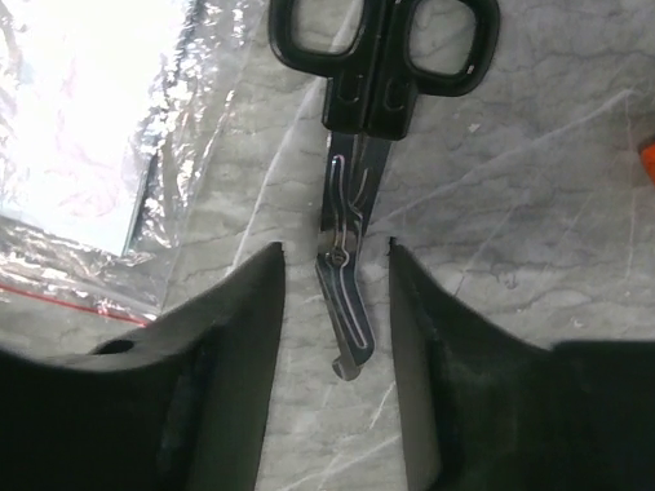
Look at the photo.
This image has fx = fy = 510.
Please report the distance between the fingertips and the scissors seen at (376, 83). 2.0 inches
